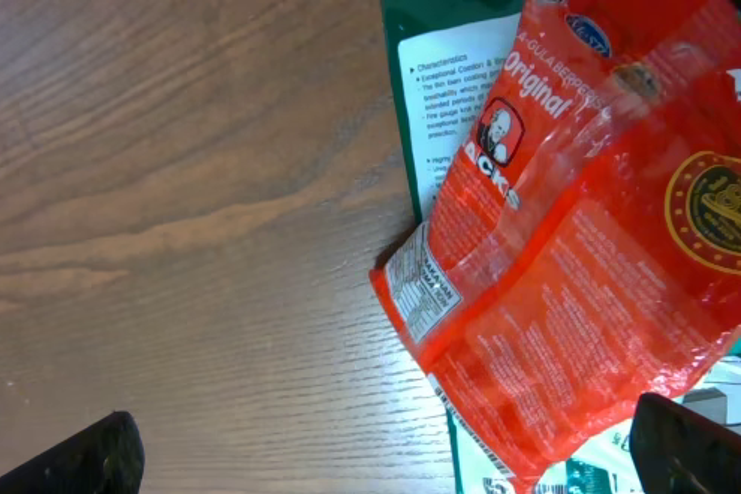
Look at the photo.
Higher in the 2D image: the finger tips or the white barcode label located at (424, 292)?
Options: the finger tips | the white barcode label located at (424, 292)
the white barcode label located at (424, 292)
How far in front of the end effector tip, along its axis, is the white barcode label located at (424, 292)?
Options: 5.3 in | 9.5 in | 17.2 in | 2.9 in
2.9 in
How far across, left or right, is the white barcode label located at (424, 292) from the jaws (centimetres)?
right 1.7 cm
